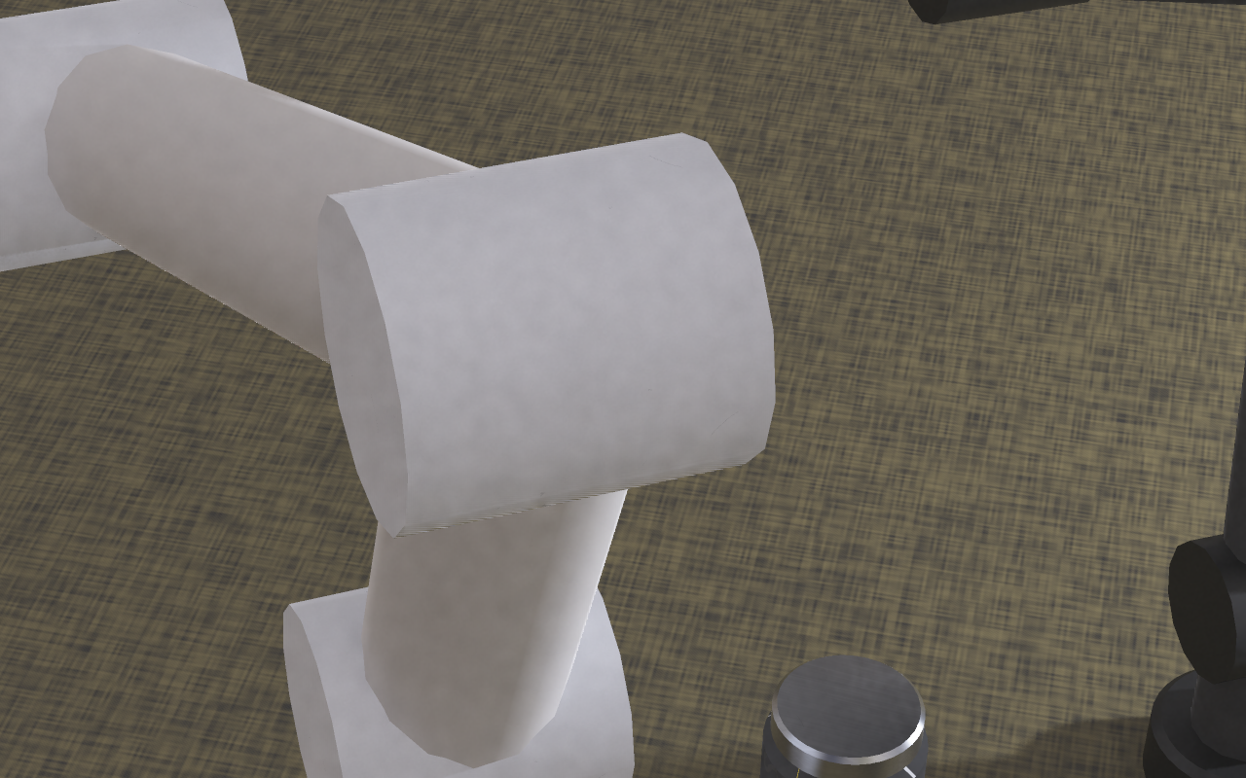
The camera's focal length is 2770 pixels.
I want the one farther from the camera, pixel (479,225) or pixel (27,6).
Answer: Pixel (27,6)
Need to know if pixel (1089,575) is further from the camera than pixel (850,743). (yes/no)
Answer: Yes
Pixel (837,773) closer than pixel (340,464)? (yes/no)
Answer: Yes
So is pixel (1029,725) further from the camera than 60 centimetres, would you say? (yes/no)
Answer: Yes
Judging from the image, how far is pixel (1029,725) from pixel (1089,575)? No need to be exact. Don't use digits.
Answer: Eleven centimetres
